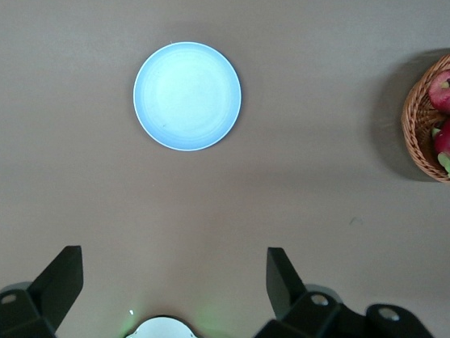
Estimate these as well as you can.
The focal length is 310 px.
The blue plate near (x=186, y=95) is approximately 200 millimeters in width.
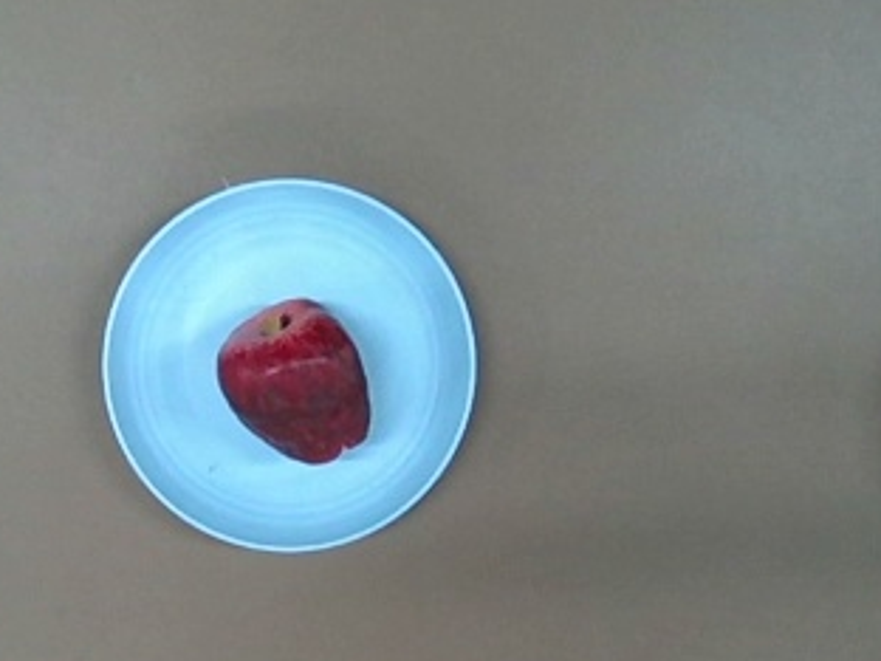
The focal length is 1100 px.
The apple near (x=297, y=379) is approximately 65 millimeters in width.
